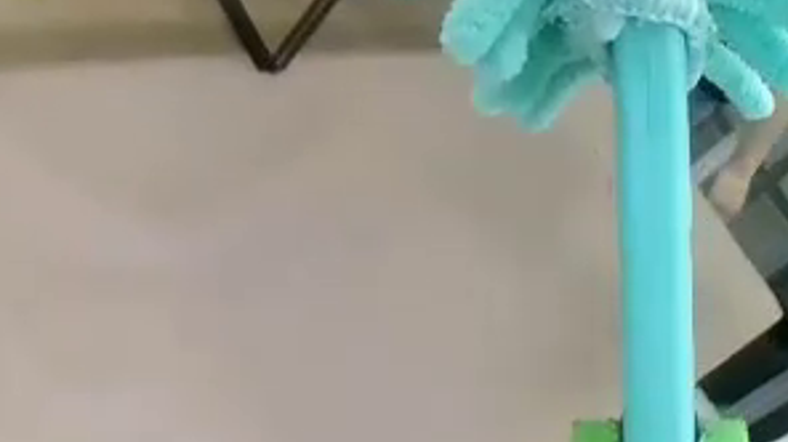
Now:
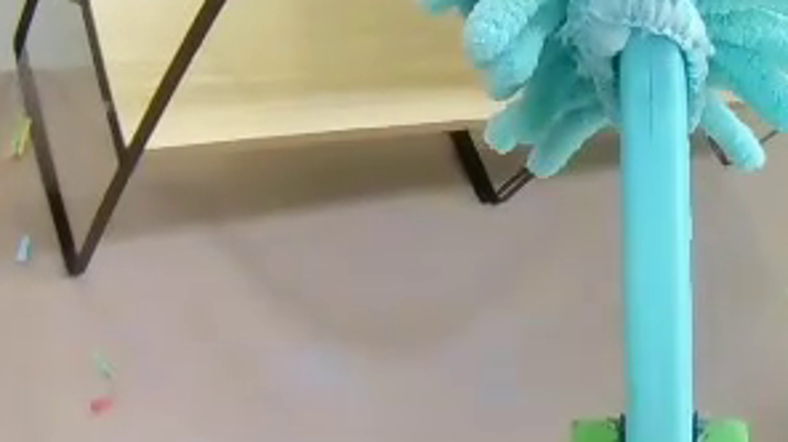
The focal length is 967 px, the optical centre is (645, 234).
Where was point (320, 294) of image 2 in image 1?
[86, 144]
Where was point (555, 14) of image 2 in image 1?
moved
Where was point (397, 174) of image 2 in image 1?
[170, 39]
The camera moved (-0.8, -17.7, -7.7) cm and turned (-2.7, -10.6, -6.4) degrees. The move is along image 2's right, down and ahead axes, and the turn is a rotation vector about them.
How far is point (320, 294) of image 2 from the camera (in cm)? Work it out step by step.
Match in image 1: (86, 144)
Lens distortion: too large to triangulate
Depth by eye ≈ 73.2 cm
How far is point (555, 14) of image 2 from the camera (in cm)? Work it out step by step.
Match in image 1: it moved, so can't triangulate
Depth by eye ≈ 13.2 cm
